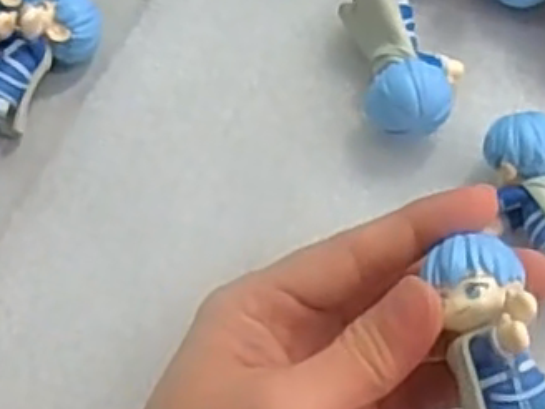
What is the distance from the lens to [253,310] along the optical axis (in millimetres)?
267

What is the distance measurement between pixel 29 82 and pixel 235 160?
0.251ft

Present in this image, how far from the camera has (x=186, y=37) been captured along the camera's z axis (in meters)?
0.366

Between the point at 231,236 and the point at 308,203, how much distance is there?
0.028 m

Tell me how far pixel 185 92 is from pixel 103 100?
0.094ft

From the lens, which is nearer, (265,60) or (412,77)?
(412,77)

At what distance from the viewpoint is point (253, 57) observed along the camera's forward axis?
0.363 m

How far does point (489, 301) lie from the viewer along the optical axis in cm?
24.8

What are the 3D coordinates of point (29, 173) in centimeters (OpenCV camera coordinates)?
(-8.3, -1.1, 35.0)

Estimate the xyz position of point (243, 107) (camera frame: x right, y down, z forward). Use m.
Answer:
(-0.010, -0.035, 0.353)

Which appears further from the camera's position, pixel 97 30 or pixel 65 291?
pixel 97 30

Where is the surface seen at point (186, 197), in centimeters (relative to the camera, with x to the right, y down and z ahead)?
(-2.9, -0.3, 34.0)

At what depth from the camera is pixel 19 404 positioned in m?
0.312

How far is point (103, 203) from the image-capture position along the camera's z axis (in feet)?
1.116

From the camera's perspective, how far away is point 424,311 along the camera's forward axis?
0.250 metres

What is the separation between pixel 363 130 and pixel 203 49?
0.067 meters

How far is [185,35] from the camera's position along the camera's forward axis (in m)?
0.367

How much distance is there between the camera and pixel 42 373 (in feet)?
1.039

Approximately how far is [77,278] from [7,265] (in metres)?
0.024

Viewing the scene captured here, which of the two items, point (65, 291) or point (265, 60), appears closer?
point (65, 291)

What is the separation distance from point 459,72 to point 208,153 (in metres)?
0.093
